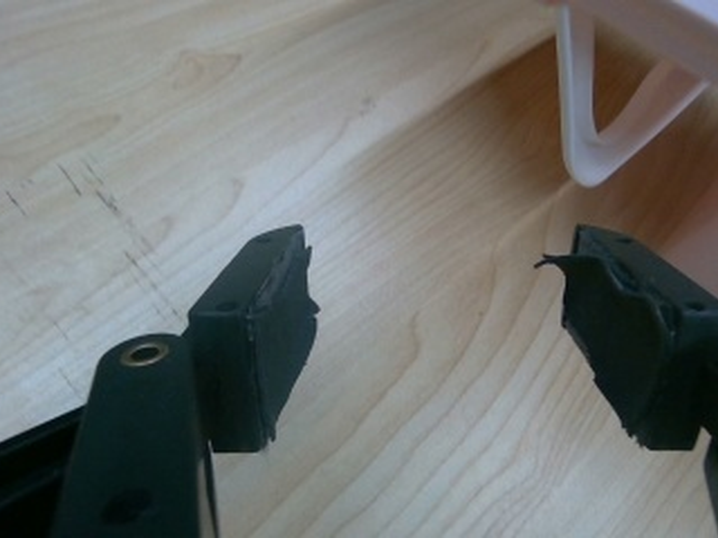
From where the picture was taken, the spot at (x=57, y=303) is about 0.19 meters away.
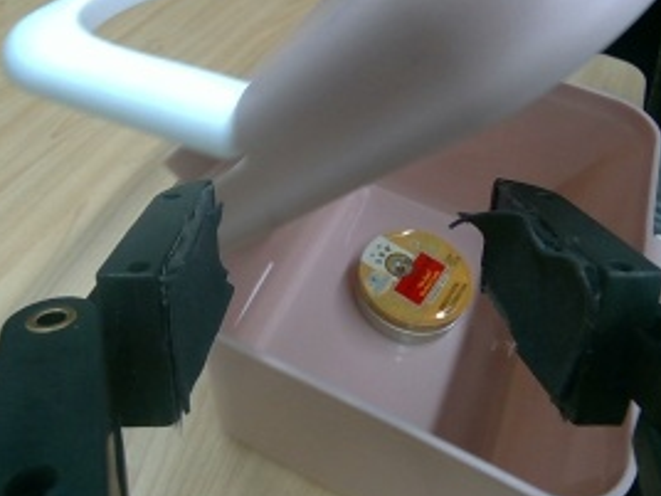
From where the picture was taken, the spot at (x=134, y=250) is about 0.08 meters away.
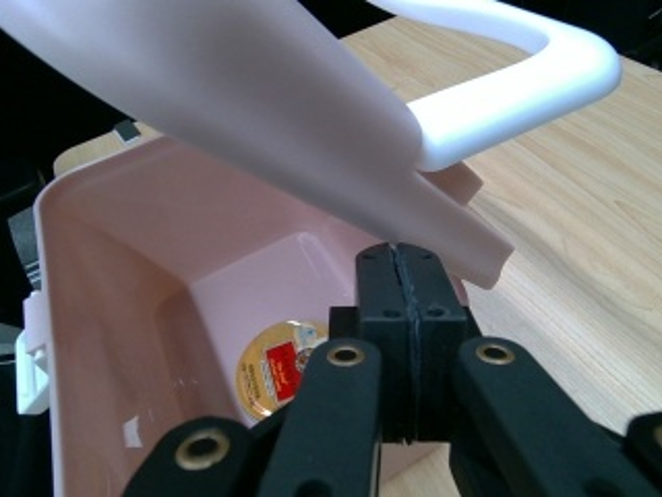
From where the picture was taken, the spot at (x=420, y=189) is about 0.13 meters away.
